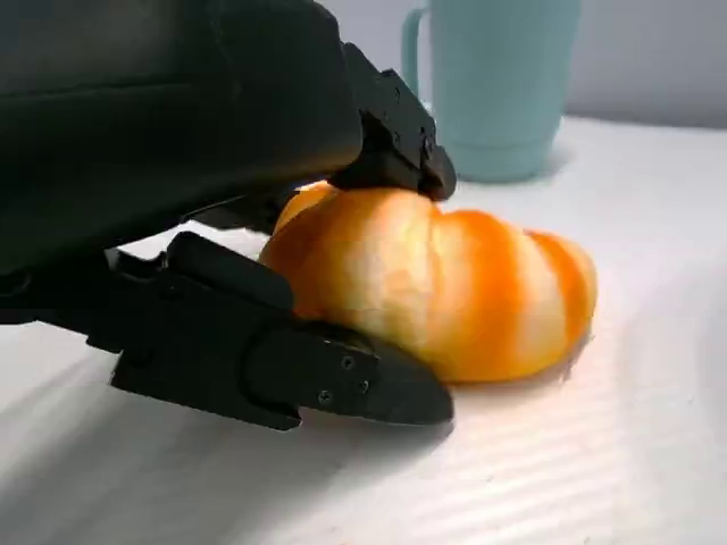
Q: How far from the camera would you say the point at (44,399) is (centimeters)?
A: 14.3 cm
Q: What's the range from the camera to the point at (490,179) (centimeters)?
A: 25.4 cm
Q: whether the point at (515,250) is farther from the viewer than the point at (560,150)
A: nope
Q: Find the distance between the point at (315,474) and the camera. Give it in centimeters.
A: 11.1 cm
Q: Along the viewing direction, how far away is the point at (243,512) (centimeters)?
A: 10.4 cm
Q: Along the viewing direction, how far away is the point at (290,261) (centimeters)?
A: 11.7 cm
